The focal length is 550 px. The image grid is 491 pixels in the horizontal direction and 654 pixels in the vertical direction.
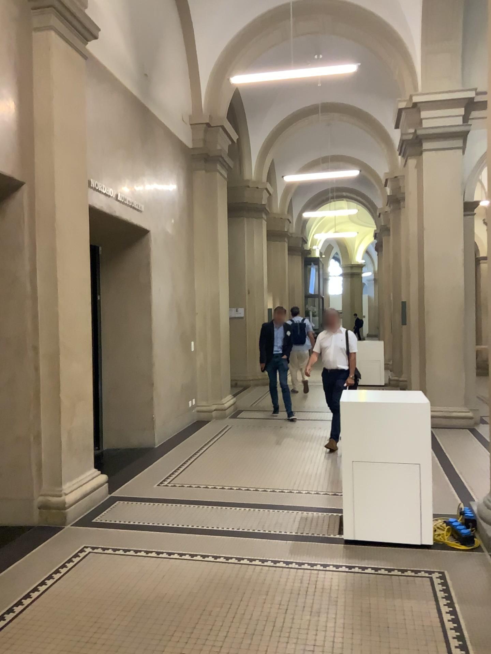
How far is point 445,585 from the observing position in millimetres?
3176

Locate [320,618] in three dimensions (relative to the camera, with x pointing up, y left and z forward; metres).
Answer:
(-1.58, -0.40, 2.90)

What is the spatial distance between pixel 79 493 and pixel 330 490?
2175mm

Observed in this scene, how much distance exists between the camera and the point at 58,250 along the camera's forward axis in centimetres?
439

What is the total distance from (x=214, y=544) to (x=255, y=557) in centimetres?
35

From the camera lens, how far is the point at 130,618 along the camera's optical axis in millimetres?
2924

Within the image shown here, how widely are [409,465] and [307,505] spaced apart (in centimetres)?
114

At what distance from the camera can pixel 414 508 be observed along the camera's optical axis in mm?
3723

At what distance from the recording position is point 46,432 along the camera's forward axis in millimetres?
4336

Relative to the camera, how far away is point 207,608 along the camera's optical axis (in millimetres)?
3010

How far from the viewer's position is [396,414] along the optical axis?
376cm

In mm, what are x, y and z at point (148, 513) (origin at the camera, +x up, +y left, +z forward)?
(-1563, 775, 4410)

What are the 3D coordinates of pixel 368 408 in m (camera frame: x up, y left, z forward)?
(-0.62, -0.87, 3.83)

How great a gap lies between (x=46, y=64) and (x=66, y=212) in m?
1.18

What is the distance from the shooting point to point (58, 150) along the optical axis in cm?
439

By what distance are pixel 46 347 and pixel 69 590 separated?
1846 millimetres

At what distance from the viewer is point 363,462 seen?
12.6 ft
